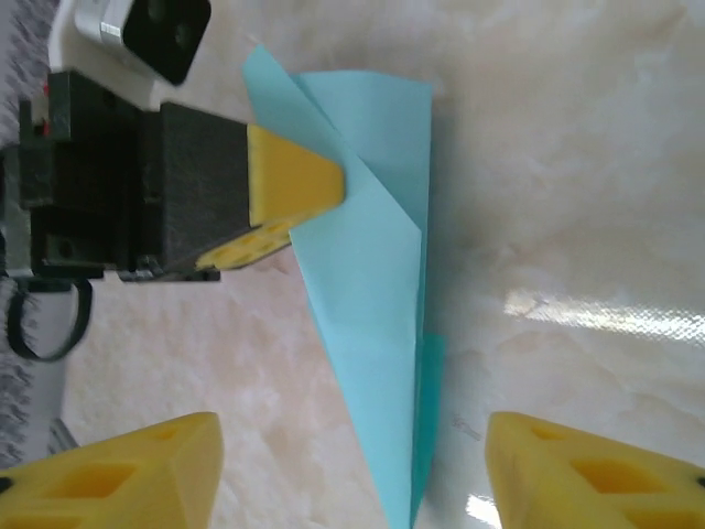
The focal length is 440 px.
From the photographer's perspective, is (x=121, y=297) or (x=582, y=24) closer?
(x=582, y=24)

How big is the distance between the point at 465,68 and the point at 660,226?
104 millimetres

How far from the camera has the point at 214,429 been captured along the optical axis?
0.089 m

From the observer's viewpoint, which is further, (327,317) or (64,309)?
(64,309)

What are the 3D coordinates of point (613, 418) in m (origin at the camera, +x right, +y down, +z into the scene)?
(0.083, 0.048, 0.137)

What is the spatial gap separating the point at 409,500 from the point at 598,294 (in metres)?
0.101

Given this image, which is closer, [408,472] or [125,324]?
[408,472]

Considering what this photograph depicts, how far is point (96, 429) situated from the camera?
0.513 metres

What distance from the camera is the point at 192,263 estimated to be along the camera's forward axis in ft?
0.485

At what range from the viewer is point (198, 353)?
0.341m

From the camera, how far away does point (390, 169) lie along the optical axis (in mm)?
160

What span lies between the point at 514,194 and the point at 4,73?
757 mm

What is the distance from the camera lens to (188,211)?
0.452 feet

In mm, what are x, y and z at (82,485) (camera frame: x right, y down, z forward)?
(-44, 35, 70)

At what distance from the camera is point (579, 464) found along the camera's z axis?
69 mm

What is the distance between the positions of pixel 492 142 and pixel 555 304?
70 mm

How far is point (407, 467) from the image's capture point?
16.1cm
